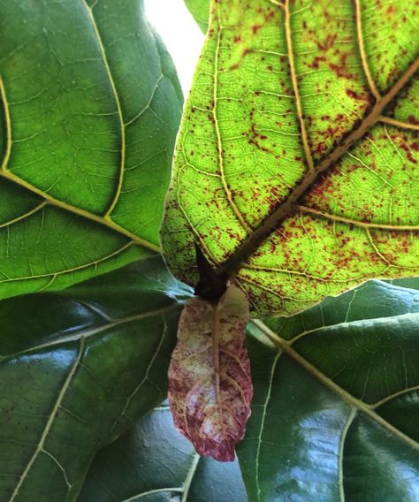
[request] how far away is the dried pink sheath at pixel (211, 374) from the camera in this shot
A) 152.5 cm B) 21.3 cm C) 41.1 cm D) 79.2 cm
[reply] C)
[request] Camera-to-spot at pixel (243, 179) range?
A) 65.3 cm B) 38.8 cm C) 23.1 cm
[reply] B)
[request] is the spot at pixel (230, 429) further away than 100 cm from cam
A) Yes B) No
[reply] B)
